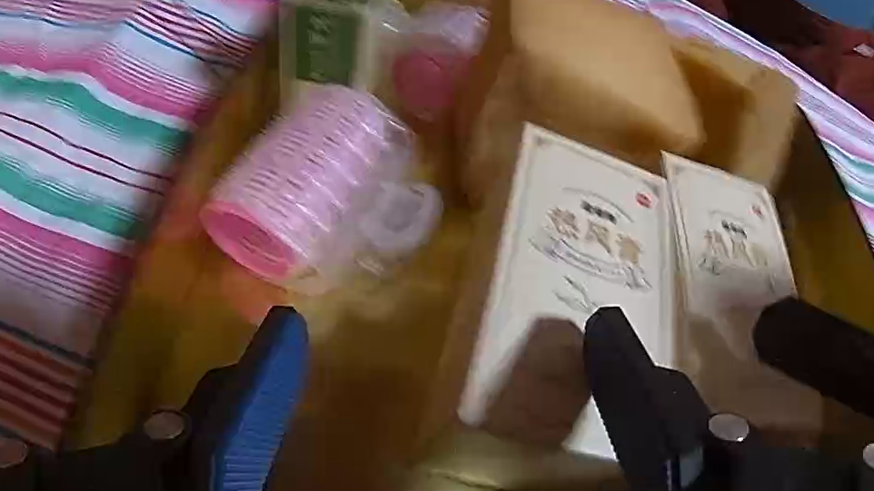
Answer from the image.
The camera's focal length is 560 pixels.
Choose right or left: which side of the striped cloth near column 29, row 83 is the pink roller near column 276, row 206 on in the image?
A) right B) left
Answer: A
Choose down or up: on screen, which way is the pink roller from the striped cloth near column 29, row 83?
A) down B) up
Answer: A
If the fingers spread to 5.4 centimetres, is the pink roller too wide for them?
A) Yes B) No
Answer: B
